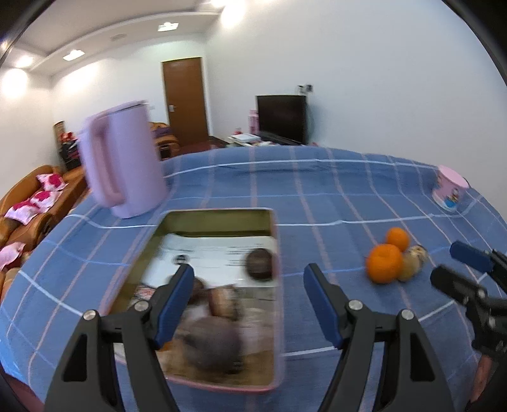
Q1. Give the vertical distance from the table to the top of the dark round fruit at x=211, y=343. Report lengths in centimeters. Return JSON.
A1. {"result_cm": 4.5}

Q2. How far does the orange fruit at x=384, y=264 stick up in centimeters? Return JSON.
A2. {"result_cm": 3.8}

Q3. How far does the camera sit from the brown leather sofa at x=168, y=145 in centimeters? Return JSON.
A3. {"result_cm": 285.0}

